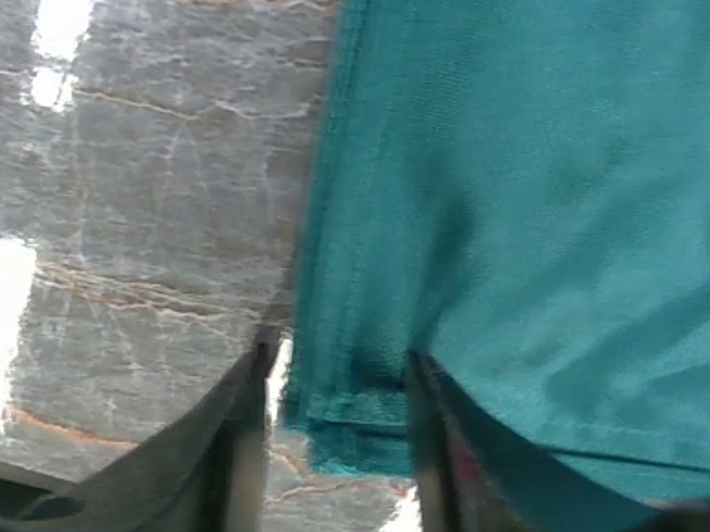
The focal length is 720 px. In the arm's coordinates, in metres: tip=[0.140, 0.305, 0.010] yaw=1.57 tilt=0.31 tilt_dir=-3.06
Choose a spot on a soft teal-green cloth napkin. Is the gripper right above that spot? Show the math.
Soft teal-green cloth napkin: at (626, 177)
Where the gripper would land: (337, 369)
Offset right in the picture ≈ 0.052 m
Offset up in the picture ≈ 0.043 m
Picture right, in the arm's axes = (cos(yaw), sin(yaw)) = (cos(1.57), sin(1.57)) = (0.001, 1.000)
Picture up, in the arm's axes = (-sin(yaw), cos(yaw)) = (-1.000, 0.001)
Move = offset right × picture right + offset up × picture up = 0.052 × (0.001, 1.000) + 0.043 × (-1.000, 0.001) = (-0.043, 0.052) m
New position = tip + move = (0.140, 0.305) + (-0.043, 0.052) = (0.097, 0.357) m
Length of the move = √((-0.043)² + 0.052²) = 0.067 m
Lined up (within 0.02 m)? 0.067 ≥ 0.02, so no
